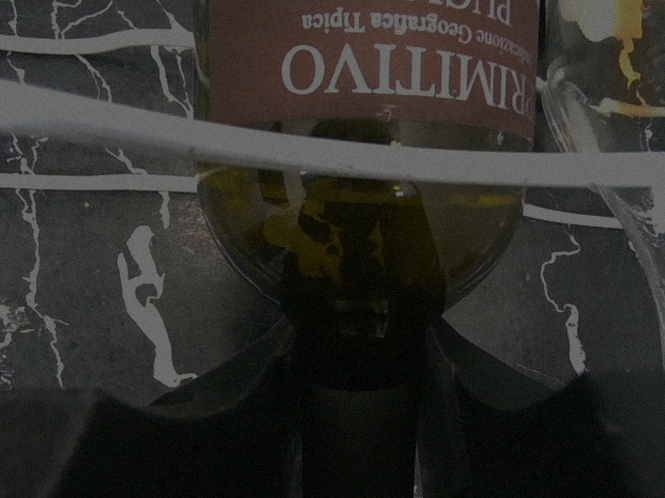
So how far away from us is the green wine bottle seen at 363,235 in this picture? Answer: ~8.5 cm.
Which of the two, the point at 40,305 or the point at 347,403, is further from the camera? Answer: The point at 40,305.
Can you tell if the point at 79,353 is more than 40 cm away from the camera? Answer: No.
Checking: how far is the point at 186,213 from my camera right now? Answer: ~15.1 cm.
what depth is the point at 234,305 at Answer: ~15.5 cm.
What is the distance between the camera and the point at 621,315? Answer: ~16.6 cm.
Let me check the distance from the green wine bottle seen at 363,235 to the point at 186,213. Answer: ~8.4 cm.
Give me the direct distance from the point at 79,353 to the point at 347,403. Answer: ~9.6 cm.
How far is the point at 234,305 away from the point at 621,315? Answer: ~14.1 cm.
